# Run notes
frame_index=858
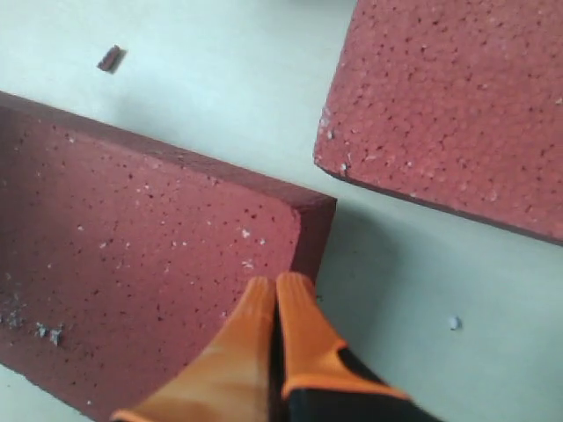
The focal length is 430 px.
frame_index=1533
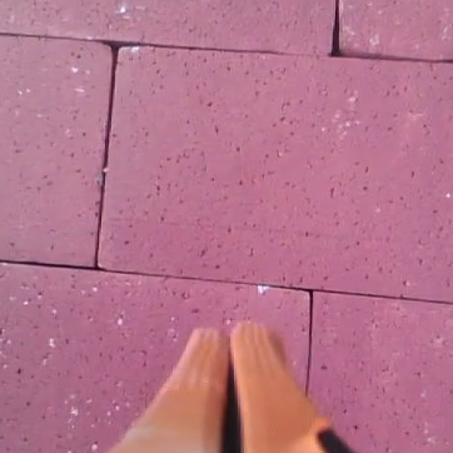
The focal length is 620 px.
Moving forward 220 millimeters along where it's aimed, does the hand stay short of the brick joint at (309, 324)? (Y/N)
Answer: N
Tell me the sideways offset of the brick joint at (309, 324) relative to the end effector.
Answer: right: 39 millimeters
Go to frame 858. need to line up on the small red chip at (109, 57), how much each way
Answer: left: 101 millimeters and up: 57 millimeters
